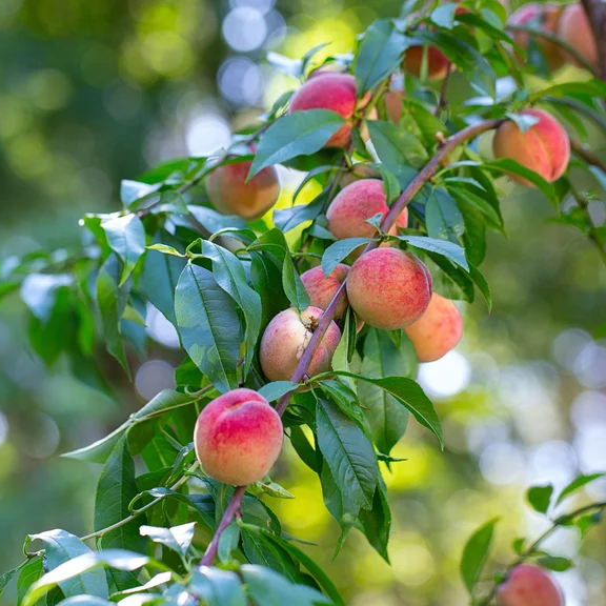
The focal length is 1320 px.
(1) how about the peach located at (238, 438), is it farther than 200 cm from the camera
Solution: No.
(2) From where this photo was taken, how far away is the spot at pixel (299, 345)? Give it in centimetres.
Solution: 89.8
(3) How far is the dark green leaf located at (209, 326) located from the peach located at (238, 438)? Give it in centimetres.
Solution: 10.5
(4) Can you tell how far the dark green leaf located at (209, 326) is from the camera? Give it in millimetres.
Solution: 898
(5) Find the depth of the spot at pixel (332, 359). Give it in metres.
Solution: 0.895
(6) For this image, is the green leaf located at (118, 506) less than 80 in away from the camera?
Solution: Yes.
